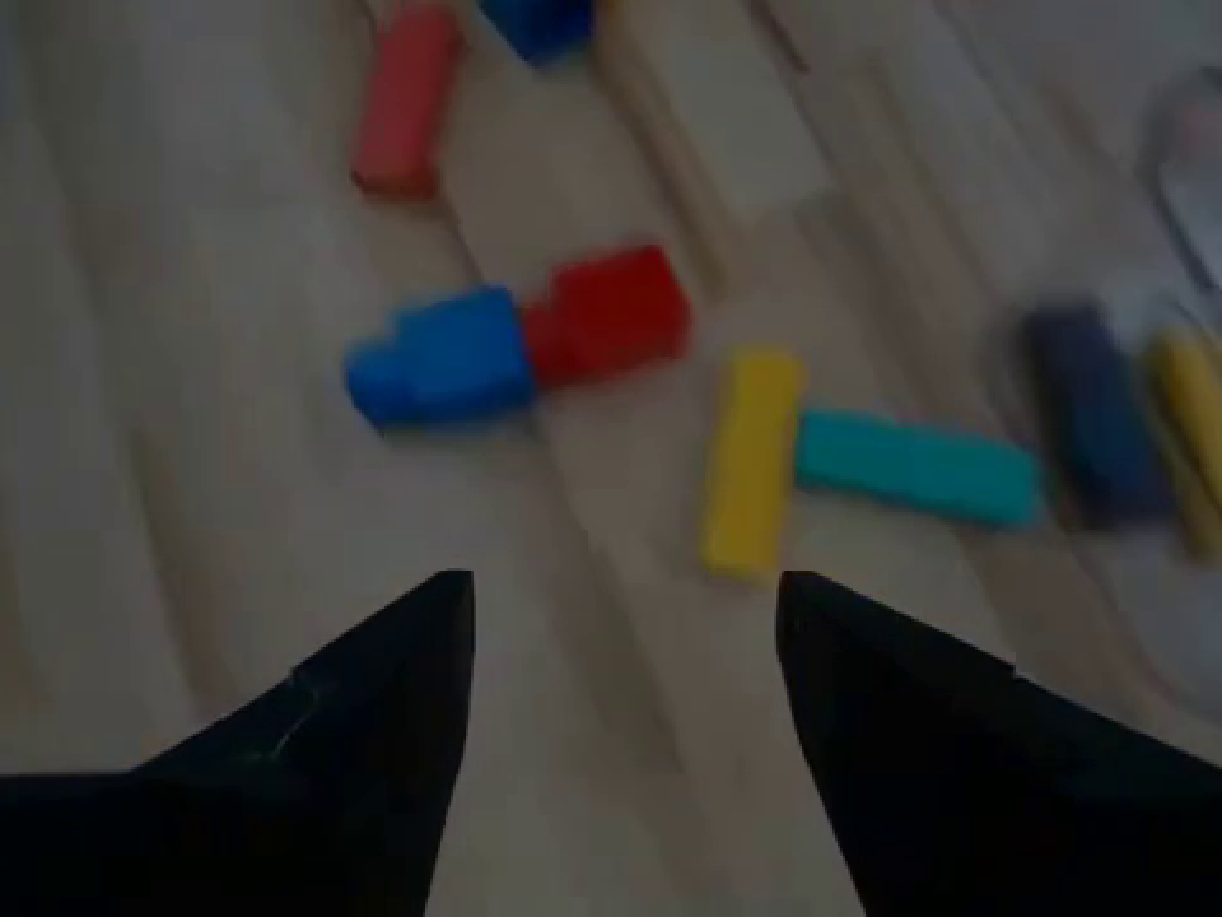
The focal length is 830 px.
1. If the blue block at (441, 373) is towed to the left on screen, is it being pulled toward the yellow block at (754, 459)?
no
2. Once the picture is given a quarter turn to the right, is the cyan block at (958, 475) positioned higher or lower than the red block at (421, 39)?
lower
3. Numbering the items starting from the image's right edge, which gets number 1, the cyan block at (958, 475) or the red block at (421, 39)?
the cyan block
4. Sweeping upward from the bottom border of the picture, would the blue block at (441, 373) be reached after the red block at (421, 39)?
no
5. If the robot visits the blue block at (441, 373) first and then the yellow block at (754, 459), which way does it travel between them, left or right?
right
